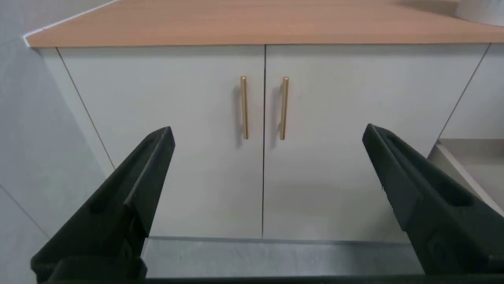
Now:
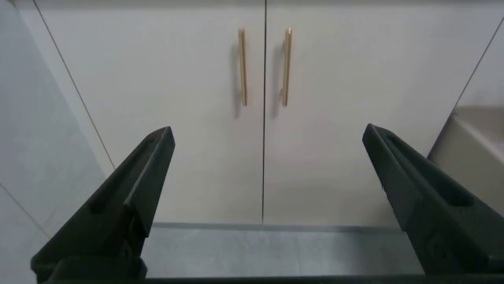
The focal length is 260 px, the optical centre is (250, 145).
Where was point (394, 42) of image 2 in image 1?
[382, 86]
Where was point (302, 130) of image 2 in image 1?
[299, 158]
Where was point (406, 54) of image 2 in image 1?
[393, 95]
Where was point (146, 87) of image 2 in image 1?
[155, 122]
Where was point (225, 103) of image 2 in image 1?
[228, 135]
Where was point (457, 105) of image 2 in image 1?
[442, 135]
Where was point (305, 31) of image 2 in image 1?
[301, 76]
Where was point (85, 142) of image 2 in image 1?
[97, 168]
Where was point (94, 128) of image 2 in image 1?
[107, 156]
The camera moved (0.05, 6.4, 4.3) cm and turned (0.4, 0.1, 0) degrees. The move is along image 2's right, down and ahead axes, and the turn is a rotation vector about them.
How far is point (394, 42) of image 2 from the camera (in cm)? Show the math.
Same point in image 1: (382, 86)
Lens distortion: small
Corrected for the turn = (382, 86) rotated by (-0.4, -0.1, 0) degrees = (381, 88)
Shift in y = 88 - 42 = 46 px
Pixels from centre = 88 - 145 = -57 px
Depth = (focal length * move down - pixels from centre * move ahead) / shift = (260 * 6.4 - (-57) * 4.3) / 46 = (1664 - (-245.1)) / 46 = 1909.1 / 46 = 41.5 cm
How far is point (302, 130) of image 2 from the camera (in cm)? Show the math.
Same point in image 1: (299, 158)
Lens distortion: small
Corrected for the turn = (299, 158) rotated by (-0.4, -0.1, 0) degrees = (299, 160)
Shift in y = 160 - 130 = 30 px
Pixels from centre = 160 - 145 = 15 px
Depth = (focal length * move down - pixels from centre * move ahead) / shift = (260 * 6.4 - 15 * 4.3) / 30 = (1664 - 64.5) / 30 = 1599.5 / 30 = 53.3 cm
